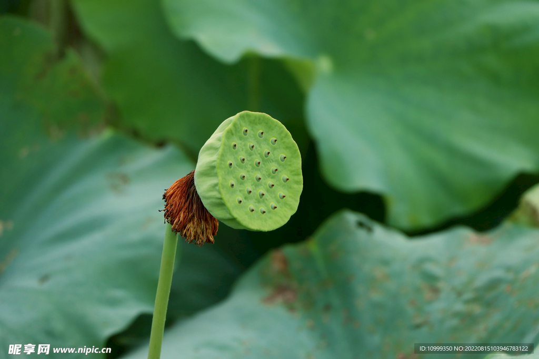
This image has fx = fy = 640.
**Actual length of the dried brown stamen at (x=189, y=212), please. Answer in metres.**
0.048m

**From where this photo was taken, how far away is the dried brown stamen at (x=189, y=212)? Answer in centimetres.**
45.4cm

